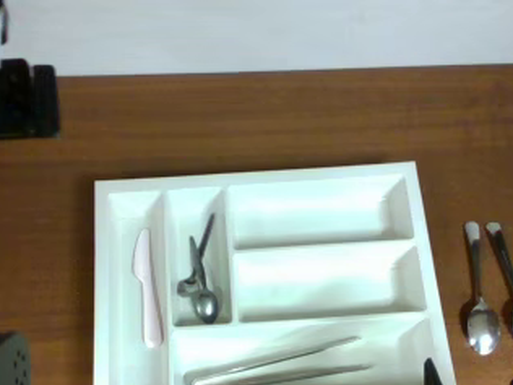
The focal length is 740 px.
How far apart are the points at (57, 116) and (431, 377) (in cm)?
44.4
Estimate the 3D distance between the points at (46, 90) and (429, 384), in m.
0.474
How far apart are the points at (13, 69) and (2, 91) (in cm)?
2.6
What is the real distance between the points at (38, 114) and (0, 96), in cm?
4.6
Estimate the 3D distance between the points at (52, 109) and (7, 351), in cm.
24.5
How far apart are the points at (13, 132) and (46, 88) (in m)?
0.055
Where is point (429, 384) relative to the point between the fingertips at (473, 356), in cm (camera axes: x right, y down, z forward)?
-4.8, 2.7, -1.0
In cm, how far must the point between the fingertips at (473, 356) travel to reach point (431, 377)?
5.8
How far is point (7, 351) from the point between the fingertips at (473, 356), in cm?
46.9
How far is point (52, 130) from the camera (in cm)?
68.6
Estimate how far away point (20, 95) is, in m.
0.663
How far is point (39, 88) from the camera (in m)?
0.684
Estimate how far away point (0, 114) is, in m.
0.659
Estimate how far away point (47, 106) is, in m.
0.685
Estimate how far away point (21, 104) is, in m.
0.663
